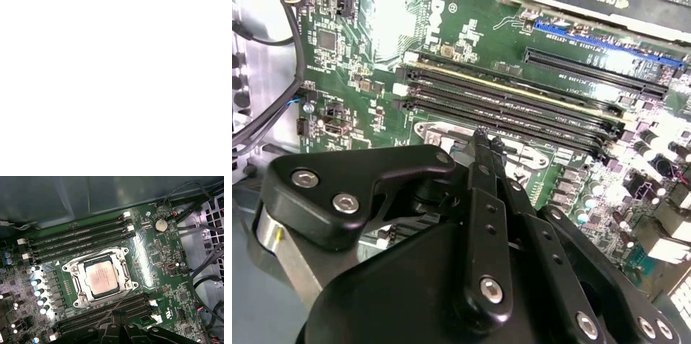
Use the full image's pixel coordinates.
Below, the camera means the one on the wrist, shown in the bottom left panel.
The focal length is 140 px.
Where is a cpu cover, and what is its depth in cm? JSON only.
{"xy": [123, 268], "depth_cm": 21.0}
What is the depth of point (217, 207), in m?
0.219
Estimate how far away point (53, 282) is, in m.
0.194
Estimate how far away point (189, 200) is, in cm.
24.8
